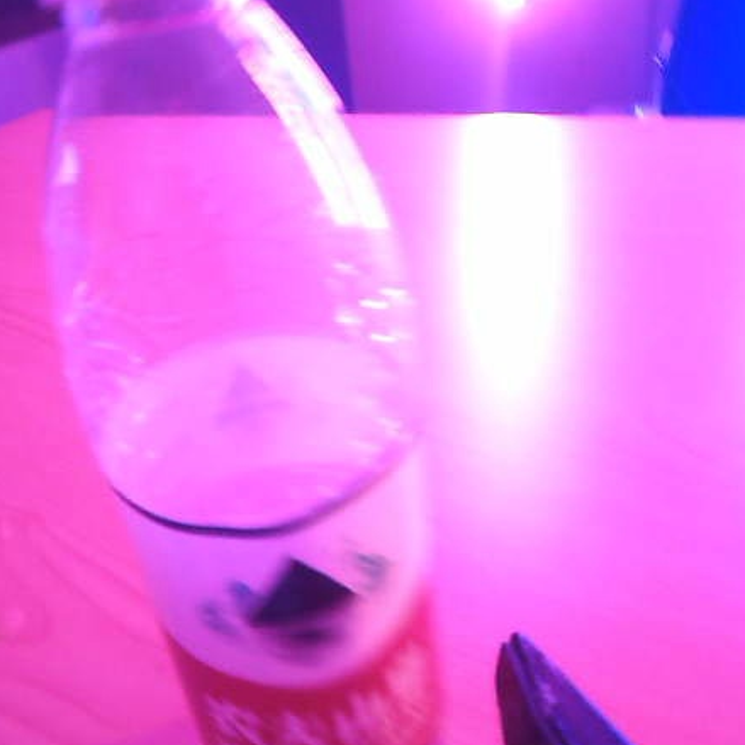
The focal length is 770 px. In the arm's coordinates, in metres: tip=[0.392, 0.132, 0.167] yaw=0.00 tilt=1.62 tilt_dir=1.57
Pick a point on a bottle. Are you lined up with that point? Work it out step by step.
Bottle: pixel (231, 296)
Going straight down, the gripper lands: below the image
Error right in the image: about 0.000 m
Error up in the image: about 0.047 m
Image right, in the arm's axes = (cos(yaw), sin(yaw)) = (cos(0.00), sin(0.00)) = (1.000, 0.000)
Image up, in the arm's axes = (-sin(yaw), cos(yaw)) = (0.000, 1.000)
Move = error right * image right + error up * image up = 0.000 * (1.000, 0.000) + 0.047 * (0.000, 1.000) = (0.000, 0.047) m
Target = tip + move = (0.392, 0.132) + (0.000, 0.047) = (0.392, 0.179) m
Distance to move = sqrt(0.000^2 + 0.047^2) = 0.047 m
Lined up (within 0.02 m)? 0.047 >= 0.02, so no
